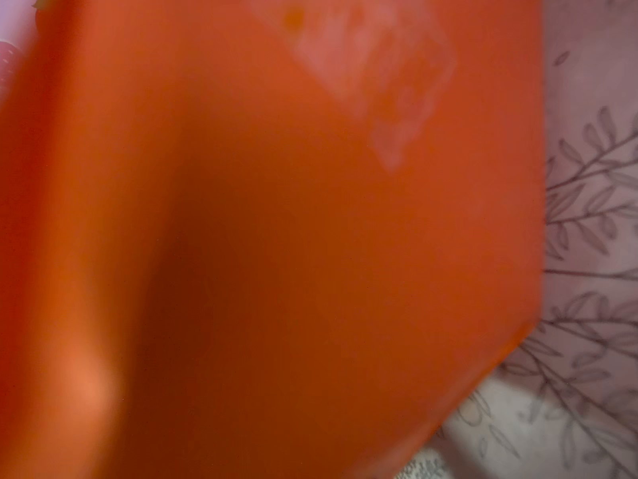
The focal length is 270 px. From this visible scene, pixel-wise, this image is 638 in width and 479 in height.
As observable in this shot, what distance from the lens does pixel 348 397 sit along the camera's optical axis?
2.38 inches

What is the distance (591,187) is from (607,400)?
0.139ft

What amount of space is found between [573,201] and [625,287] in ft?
0.063

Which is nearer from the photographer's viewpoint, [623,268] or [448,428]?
[623,268]

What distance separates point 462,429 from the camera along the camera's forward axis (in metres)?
0.080

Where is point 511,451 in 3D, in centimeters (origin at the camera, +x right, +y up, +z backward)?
(5.0, -5.1, -6.9)

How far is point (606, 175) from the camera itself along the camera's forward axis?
5.7 centimetres

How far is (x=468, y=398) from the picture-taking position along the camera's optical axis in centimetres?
7.9

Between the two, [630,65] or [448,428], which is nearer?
[630,65]

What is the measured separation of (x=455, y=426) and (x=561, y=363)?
36 millimetres

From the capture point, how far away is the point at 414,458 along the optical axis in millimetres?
93

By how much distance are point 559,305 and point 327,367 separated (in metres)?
0.057

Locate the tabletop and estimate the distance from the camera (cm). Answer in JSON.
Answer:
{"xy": [629, 248], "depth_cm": 5.4}

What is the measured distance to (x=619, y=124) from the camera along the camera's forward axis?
5.5 cm

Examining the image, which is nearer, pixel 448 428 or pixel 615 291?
pixel 615 291

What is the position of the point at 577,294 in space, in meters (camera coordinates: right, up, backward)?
(0.059, -0.012, -0.060)

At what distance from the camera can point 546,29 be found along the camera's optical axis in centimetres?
6.6

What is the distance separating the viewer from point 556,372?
0.205ft
